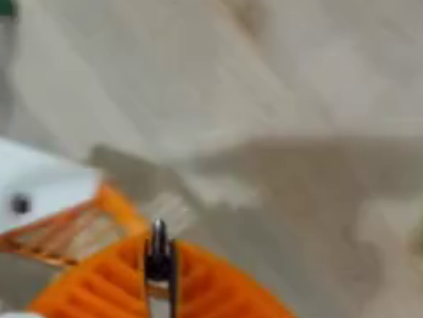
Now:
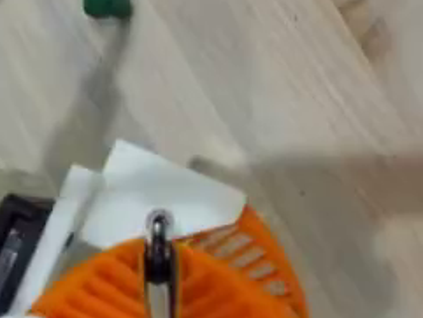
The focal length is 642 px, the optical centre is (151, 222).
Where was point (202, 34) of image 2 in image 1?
[88, 24]
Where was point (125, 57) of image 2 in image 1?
[15, 53]
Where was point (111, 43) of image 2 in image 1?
[0, 40]
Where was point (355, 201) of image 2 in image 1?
[251, 174]
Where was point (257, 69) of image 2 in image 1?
[144, 54]
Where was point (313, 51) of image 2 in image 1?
[196, 32]
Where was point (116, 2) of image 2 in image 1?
out of view
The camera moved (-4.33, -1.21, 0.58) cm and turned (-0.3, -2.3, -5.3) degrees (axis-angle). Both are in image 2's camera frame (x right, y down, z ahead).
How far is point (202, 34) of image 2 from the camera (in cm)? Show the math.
Same point in image 1: (88, 24)
Lens distortion: small
Without the rotation = (88, 24) rotated by (0.3, 2.3, 5.3) degrees = (132, 17)
Parallax in x = 132 - 202 = -70 px
Pixels from centre = 132 - 151 = -19 px
Depth = (focal length * move right - pixels from centre * move ahead) / parallax = (642 * (-4.33) - (-19) * 0.58) / (-70) = (-2779.86 - (-11.02)) / (-70) = -2768.84 / (-70) = 39.6 cm
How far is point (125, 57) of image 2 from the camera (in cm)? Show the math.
Same point in image 1: (15, 53)
Lens distortion: small
Without the rotation = (15, 53) rotated by (0.3, 2.3, 5.3) degrees = (58, 40)
Parallax in x = 58 - 125 = -67 px
Pixels from centre = 58 - 151 = -93 px
Depth = (focal length * move right - pixels from centre * move ahead) / parallax = (642 * (-4.33) - (-93) * 0.58) / (-67) = (-2779.86 - (-53.94)) / (-67) = -2725.92 / (-67) = 40.7 cm
